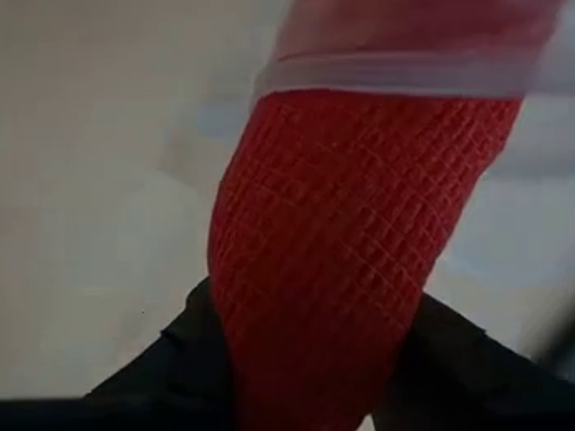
Checking: how far is point (163, 113) from my camera right now? (in cm) roughly 22.7 cm
Which one is closer to the lens, point (209, 2) or the bandage at (358, 221), in this image? the bandage at (358, 221)
Find the depth of point (191, 121). (in cm) roughly 23.4 cm
Please report the distance between the lens and point (227, 82). (in cm) roughly 23.2 cm
What's the depth of point (25, 121) in this frame? (in cm) roughly 20.7 cm
Determine whether point (70, 353) or point (332, 45) is closer to the camera. point (332, 45)
